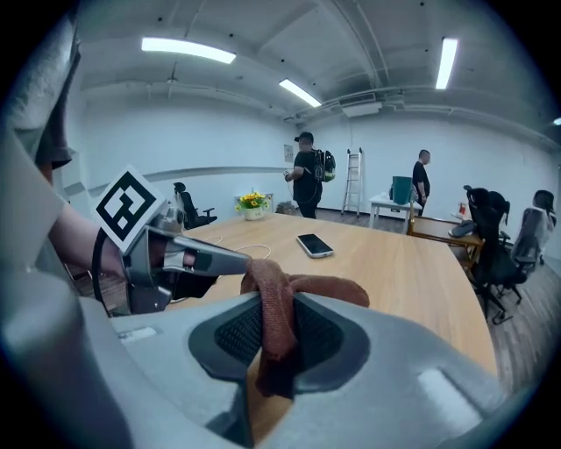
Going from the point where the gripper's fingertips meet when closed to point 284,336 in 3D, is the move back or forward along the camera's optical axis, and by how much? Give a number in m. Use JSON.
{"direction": "back", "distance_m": 0.027}

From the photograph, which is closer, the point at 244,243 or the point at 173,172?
the point at 244,243

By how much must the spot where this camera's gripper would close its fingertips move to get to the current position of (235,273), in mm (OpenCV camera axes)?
(-50, 6, 44)

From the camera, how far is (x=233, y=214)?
305.5 centimetres

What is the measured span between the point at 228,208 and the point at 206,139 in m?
1.575

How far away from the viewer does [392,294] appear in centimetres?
20.6

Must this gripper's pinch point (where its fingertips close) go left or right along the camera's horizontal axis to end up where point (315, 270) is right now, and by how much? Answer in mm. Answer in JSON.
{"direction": "right", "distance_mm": 91}

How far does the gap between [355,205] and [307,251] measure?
3.756 metres

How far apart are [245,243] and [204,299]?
11.26 inches

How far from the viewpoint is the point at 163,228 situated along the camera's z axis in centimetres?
12.0

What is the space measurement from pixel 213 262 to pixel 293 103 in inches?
173.96

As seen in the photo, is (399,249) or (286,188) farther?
(286,188)

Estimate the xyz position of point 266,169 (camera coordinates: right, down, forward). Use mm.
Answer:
(-413, -1522, 3472)

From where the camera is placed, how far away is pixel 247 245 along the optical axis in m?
0.482

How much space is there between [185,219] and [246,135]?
2.402m

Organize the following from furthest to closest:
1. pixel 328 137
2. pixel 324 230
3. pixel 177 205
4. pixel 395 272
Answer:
pixel 328 137 → pixel 177 205 → pixel 324 230 → pixel 395 272

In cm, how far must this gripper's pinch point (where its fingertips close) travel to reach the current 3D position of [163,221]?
14.2

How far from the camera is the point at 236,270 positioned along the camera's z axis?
151 millimetres

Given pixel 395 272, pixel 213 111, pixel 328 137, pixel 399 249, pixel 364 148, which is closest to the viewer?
pixel 395 272

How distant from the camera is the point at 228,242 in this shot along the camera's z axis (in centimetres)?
52.3

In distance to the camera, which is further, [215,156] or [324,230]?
[215,156]

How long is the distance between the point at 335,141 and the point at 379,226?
9.083 ft

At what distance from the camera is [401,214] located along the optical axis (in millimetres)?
2684

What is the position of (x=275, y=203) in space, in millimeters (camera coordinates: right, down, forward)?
(-187, -630, 3925)

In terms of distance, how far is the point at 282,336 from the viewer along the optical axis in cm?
7.9

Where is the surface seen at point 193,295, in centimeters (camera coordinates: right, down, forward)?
(-12.0, 9.5, 14.7)

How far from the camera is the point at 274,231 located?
1.995ft
